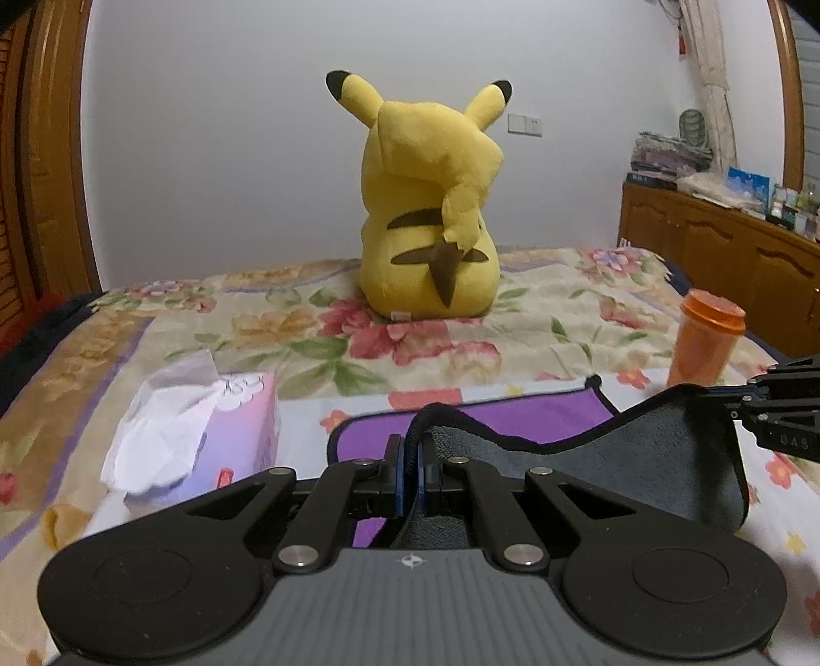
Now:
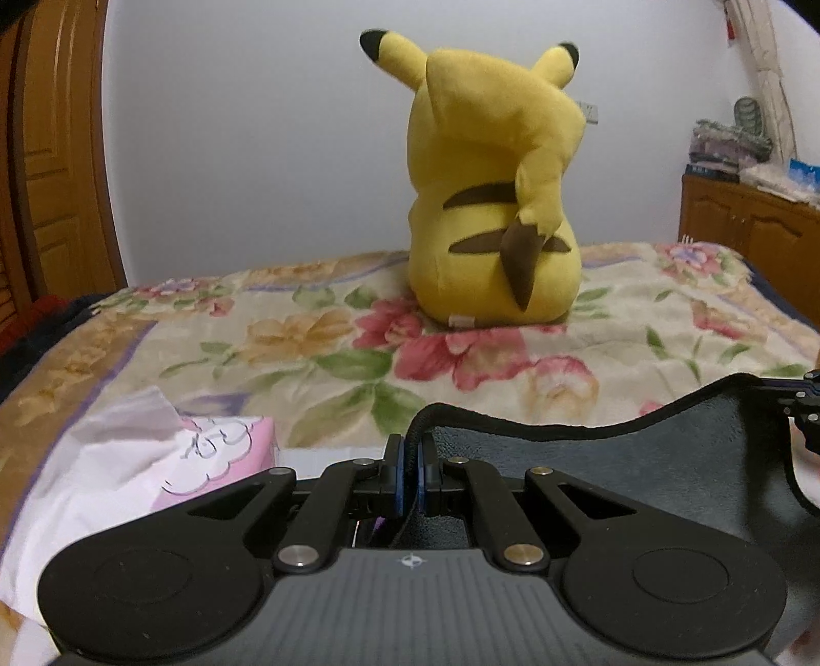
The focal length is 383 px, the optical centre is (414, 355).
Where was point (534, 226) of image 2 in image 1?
[455, 243]
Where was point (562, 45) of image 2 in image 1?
[497, 83]
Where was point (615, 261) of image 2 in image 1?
[539, 265]
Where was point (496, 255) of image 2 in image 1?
[426, 265]
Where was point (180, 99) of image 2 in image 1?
[155, 108]
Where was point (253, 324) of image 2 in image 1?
[235, 319]
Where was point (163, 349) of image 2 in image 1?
[164, 339]
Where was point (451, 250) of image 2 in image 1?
[393, 261]
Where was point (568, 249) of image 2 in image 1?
[486, 258]
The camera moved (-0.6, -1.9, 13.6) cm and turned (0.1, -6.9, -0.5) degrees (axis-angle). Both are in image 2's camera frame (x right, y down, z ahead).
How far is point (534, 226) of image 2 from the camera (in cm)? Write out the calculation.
Same point in image 1: (455, 243)
Lens distortion: too large to triangulate
Estimated depth ≈ 37.4 cm
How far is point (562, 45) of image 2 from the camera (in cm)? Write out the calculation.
Same point in image 1: (497, 83)
Lens distortion: too large to triangulate
Estimated depth ≈ 43.8 cm
